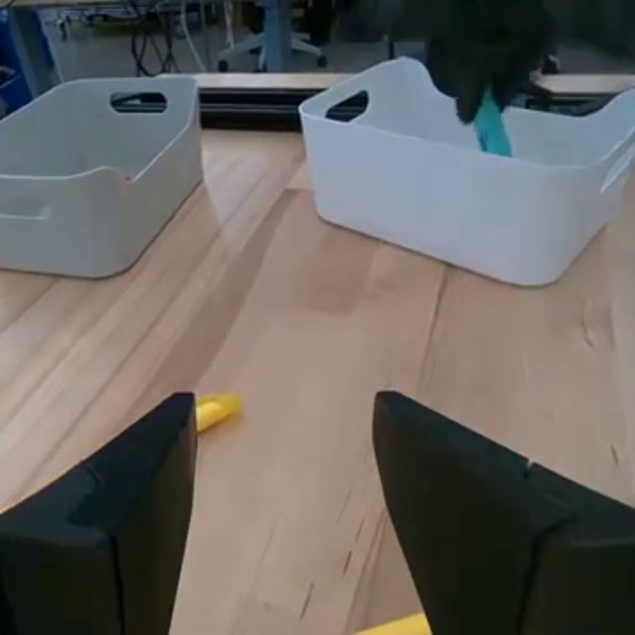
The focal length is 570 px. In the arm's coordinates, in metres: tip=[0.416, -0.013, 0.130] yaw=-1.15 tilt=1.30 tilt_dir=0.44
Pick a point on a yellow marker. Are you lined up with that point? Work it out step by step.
Yellow marker: at (219, 406)
Going straight down, the gripper lands: below the picture
Error right in the picture: about -0.029 m
Error up in the picture: about 0.129 m
Picture right, in the arm's axes = (cos(yaw), sin(yaw)) = (cos(-1.15), sin(-1.15)) = (0.408, -0.913)
Picture up, in the arm's axes = (-sin(yaw), cos(yaw)) = (0.913, 0.408)
Move = error right * picture right + error up * picture up = -0.029 * (0.408, -0.913) + 0.129 * (0.913, 0.408) = (0.106, 0.079) m
New position = tip + move = (0.416, -0.013) + (0.106, 0.079) = (0.522, 0.066) m
Distance to move = sqrt(0.106^2 + 0.079^2) = 0.132 m
Lined up (within 0.02 m)? 0.132 >= 0.02, so no
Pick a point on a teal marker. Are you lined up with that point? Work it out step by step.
Teal marker: at (482, 122)
Going straight down, the gripper lands: below the picture
Error right in the picture: about 0.134 m
Error up in the picture: about 0.271 m
Picture right, in the arm's axes = (cos(yaw), sin(yaw)) = (cos(-1.15), sin(-1.15)) = (0.408, -0.913)
Picture up, in the arm's axes = (-sin(yaw), cos(yaw)) = (0.913, 0.408)
Move = error right * picture right + error up * picture up = 0.134 * (0.408, -0.913) + 0.271 * (0.913, 0.408) = (0.302, -0.012) m
New position = tip + move = (0.416, -0.013) + (0.302, -0.012) = (0.718, -0.025) m
Distance to move = sqrt(0.302^2 + (-0.012)^2) = 0.302 m
Lined up (within 0.02 m)? 0.302 >= 0.02, so no
